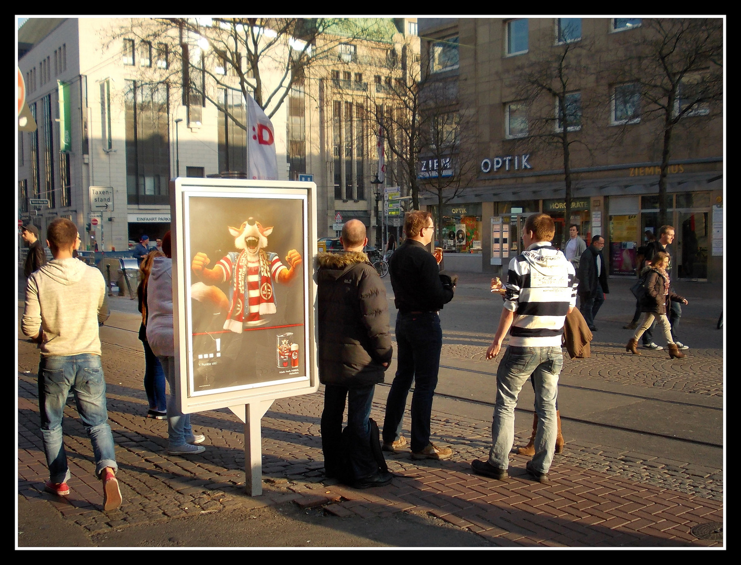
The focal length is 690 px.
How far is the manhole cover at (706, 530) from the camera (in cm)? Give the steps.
Edge pixels: (690, 531), (722, 531)
True size ≈ 18.0 cm
Apparent size = 722 − 690 = 32 px
Depth = focal length × true size / apparent size = 690 × 18.0 / 32 = 388.1 cm
